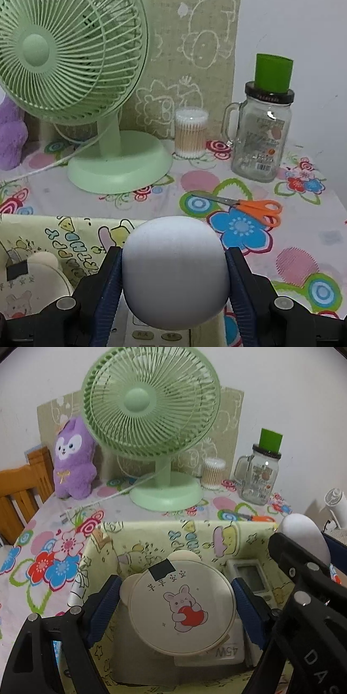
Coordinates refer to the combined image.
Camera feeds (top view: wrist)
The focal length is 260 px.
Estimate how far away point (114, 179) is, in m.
0.366
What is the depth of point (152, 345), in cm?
14.9
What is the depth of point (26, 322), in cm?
6.9
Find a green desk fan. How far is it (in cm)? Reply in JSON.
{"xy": [75, 69], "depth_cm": 22.3}
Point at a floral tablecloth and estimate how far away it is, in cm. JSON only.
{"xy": [315, 271], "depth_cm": 25.4}
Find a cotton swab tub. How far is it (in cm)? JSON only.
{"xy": [190, 132], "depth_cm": 41.0}
